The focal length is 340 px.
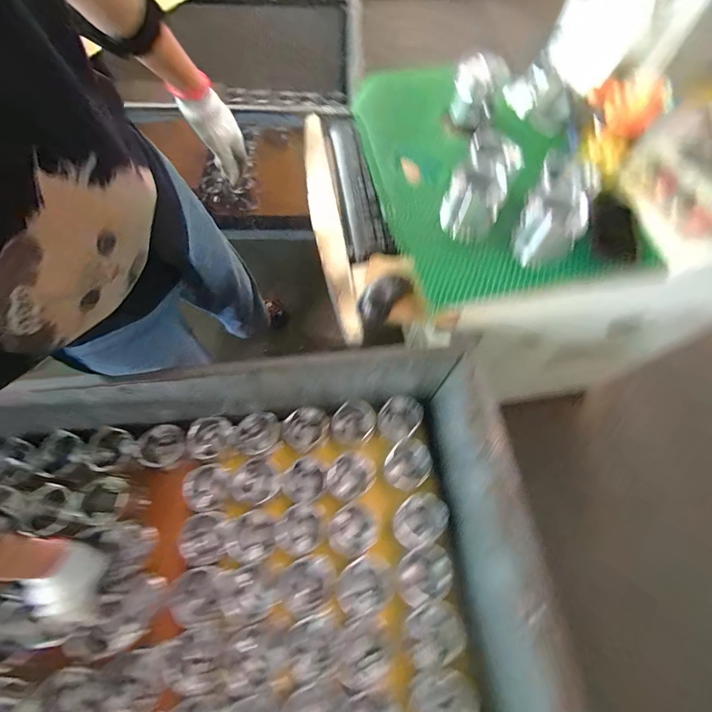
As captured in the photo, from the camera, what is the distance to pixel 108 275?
0.274 m

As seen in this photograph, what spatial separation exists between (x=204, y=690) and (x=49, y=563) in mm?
326

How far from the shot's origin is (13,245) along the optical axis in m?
0.213

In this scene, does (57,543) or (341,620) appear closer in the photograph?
(57,543)

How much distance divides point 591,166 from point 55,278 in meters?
0.761

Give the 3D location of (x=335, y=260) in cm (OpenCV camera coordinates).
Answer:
(-4.0, -19.0, 67.9)

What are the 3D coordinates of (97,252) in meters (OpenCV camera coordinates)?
(-0.195, -0.077, 0.257)

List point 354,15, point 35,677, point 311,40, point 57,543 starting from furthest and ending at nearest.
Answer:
1. point 311,40
2. point 354,15
3. point 35,677
4. point 57,543

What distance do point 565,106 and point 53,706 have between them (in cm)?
147.3

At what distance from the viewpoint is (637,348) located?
88.1 cm

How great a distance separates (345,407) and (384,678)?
1.546 ft

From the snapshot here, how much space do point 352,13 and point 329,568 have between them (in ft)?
5.664

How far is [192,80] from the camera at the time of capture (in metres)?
0.436

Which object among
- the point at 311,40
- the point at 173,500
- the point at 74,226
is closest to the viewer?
the point at 74,226

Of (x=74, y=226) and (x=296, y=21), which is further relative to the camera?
(x=296, y=21)

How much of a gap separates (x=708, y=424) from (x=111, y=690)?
2448mm

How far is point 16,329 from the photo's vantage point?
9.12 inches

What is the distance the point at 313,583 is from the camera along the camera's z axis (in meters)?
0.655

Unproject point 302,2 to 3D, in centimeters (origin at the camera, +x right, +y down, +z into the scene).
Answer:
(-19.6, -130.1, 125.7)

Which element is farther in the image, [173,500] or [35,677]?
[173,500]

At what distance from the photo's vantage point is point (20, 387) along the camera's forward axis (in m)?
0.542

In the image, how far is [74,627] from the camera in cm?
49.5

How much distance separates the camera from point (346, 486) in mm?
710
